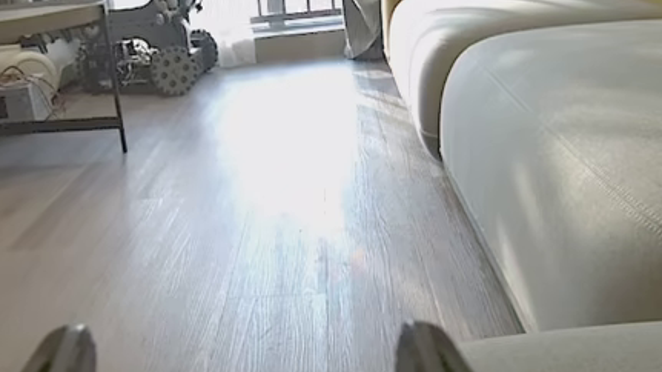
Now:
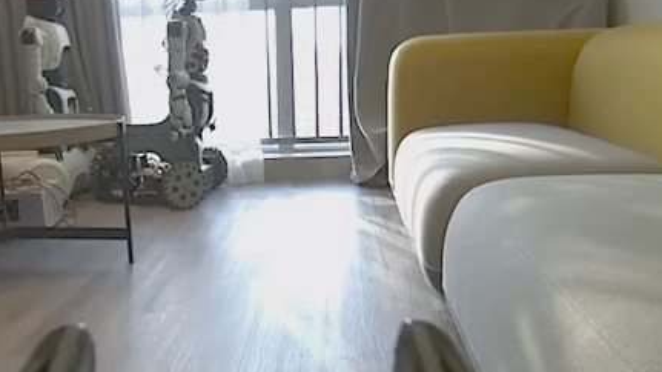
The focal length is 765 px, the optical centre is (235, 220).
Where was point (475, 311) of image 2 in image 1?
[473, 168]
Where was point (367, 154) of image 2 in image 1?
[362, 26]
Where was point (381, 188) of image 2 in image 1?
[377, 60]
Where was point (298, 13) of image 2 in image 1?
out of view
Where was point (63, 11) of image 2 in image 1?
out of view
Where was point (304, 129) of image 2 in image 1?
[295, 4]
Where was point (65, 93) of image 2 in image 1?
out of view
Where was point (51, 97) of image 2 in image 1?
out of view
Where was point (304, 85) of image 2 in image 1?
out of view
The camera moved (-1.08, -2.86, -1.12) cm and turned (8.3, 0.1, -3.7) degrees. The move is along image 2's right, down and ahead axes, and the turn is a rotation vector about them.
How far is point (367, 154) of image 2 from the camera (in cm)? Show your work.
In image 1: (362, 26)
Lens distortion: small
Without the rotation = (362, 26) rotated by (-8.3, -0.1, 3.7) degrees = (366, 149)
Shift in y = 149 − 154 = -5 px, too small to triangulate
Depth by eye ≈ 347.0 cm
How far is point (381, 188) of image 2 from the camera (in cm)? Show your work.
In image 1: (377, 60)
Lens distortion: small
Without the rotation = (377, 60) rotated by (-8.3, -0.1, 3.7) degrees = (379, 182)
Shift in y = 182 − 188 = -6 px, too small to triangulate
Depth by eye ≈ 335.0 cm
